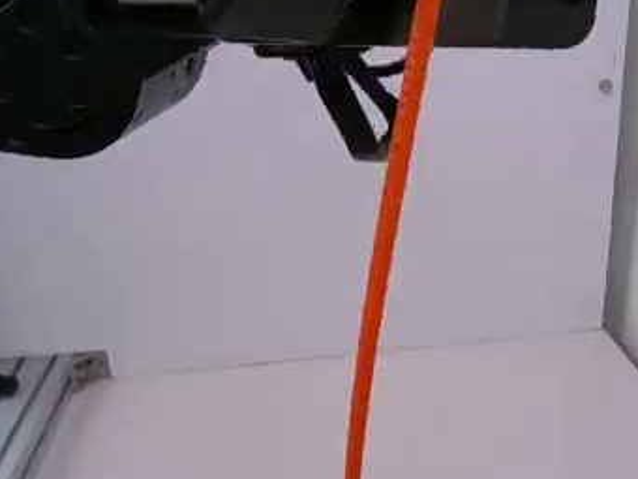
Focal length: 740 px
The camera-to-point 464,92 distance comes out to 31 in.
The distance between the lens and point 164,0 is 5 in.
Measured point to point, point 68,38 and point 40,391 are 27 in apart.
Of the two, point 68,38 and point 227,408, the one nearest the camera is point 68,38.
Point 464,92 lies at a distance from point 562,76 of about 4 in.
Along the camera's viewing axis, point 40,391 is 32 in out.
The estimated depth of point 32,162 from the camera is 31 in.
